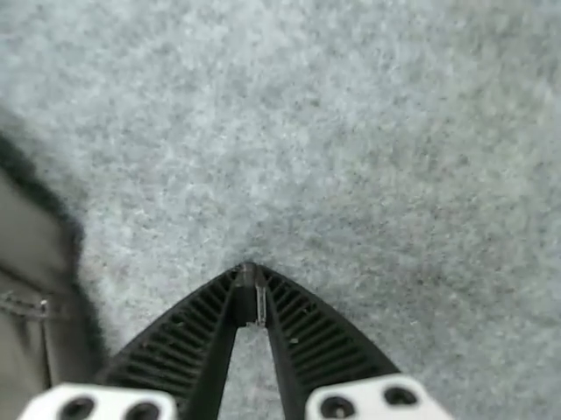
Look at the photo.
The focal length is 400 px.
### Seen from the camera, which is farther off, point <231, 374> or point <74, 38>?
(A) point <231, 374> (B) point <74, 38>
A

### Would you say point <127, 211> sits under 0.17 m away from the camera?
(A) No (B) Yes
B

### Depth reading at the dark shirt located at <26, 289>?
(A) 0.065 m (B) 0.167 m (C) 0.267 m (D) 0.104 m
D

### Where along the depth axis is point <236, 180>, counting from the camera?
(A) 0.111 m (B) 0.035 m (C) 0.063 m
A

### Need depth of point <529, 230> from the camera.
(A) 0.117 m (B) 0.249 m
A

### How far does the camera sit from point <515, 287>?
(A) 0.121 m (B) 0.063 m
A

### the camera and point <146, 42> more than 0.05 m apart?
(A) No (B) Yes
B

